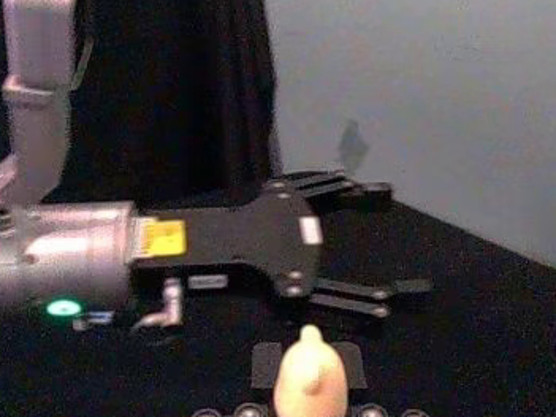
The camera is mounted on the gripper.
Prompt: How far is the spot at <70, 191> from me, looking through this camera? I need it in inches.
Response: Approximately 34.7 inches.

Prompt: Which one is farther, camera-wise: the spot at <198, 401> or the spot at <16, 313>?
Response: The spot at <198, 401>.

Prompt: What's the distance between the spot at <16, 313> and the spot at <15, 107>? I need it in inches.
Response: Approximately 4.7 inches.

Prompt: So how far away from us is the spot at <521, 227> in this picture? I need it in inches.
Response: Approximately 22.8 inches.

